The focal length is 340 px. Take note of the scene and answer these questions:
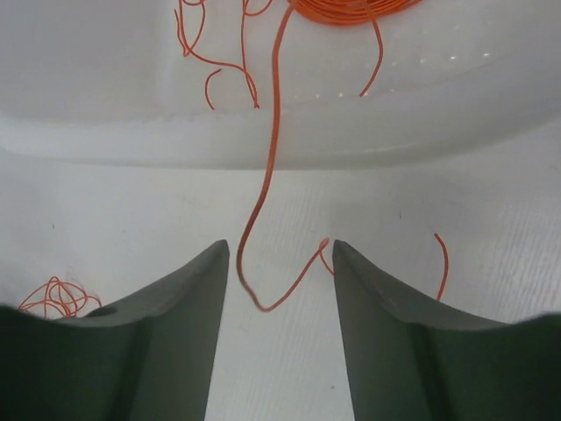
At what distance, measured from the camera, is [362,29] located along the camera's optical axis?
0.233 metres

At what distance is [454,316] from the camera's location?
7.3cm

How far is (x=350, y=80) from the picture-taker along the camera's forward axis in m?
0.239

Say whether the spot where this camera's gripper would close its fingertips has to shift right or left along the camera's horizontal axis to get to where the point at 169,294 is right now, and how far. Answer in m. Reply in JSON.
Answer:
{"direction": "left", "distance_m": 0.028}

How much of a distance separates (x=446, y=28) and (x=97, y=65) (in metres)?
0.255

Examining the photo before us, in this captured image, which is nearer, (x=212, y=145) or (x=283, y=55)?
(x=212, y=145)

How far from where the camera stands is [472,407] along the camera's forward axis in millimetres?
49

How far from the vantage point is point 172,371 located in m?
0.079

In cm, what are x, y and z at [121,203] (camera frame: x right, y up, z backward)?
(-17.0, 1.3, -36.1)

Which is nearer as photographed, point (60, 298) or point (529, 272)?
point (529, 272)

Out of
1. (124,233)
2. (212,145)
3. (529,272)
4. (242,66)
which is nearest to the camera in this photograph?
(212,145)

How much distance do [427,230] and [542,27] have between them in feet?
0.415

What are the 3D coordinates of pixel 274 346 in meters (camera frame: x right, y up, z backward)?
(-0.005, -0.105, -0.273)

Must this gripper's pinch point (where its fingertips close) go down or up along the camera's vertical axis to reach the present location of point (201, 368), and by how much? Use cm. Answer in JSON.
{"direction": "down", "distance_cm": 3.0}

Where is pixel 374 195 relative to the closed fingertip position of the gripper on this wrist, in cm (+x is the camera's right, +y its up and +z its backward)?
(6.5, 3.1, -8.5)

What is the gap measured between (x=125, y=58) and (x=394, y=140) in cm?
28.3

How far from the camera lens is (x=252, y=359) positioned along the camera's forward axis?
0.932 ft

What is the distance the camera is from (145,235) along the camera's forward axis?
0.345 meters

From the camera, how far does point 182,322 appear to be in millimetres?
87

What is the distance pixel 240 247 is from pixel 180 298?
0.203m

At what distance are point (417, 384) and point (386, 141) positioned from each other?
2.23 inches

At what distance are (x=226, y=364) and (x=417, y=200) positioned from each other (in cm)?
21.0

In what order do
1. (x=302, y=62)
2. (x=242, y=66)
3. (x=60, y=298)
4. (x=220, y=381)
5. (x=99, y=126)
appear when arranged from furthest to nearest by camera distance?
(x=60, y=298)
(x=220, y=381)
(x=242, y=66)
(x=302, y=62)
(x=99, y=126)

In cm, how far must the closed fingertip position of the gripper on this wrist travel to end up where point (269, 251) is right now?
12.6

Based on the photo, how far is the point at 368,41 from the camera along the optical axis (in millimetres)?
232

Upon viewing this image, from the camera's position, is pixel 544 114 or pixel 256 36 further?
pixel 256 36

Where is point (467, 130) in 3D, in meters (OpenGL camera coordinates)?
(0.044, 0.020, -0.081)
